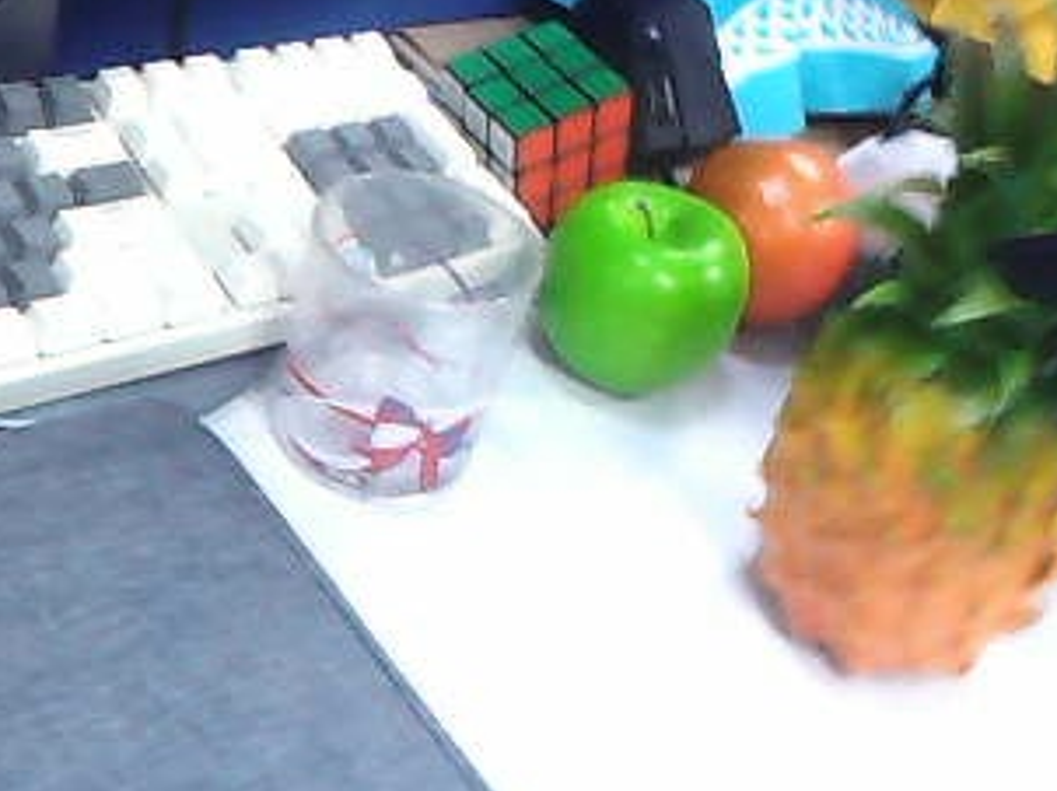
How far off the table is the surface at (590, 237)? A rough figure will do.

It's 2 inches up.

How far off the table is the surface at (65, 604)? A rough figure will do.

Its height is 1 inch.

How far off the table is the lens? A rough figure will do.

It's 14 inches up.

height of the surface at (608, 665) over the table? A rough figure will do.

Its height is 0 inches.

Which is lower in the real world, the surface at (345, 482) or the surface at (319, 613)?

It's the surface at (345, 482).

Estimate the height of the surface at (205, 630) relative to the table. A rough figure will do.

It's 1 inch up.

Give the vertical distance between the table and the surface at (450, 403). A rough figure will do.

It's 2 inches up.

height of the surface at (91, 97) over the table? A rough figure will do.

It's 2 inches up.

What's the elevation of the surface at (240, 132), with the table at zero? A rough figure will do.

Its height is 2 inches.

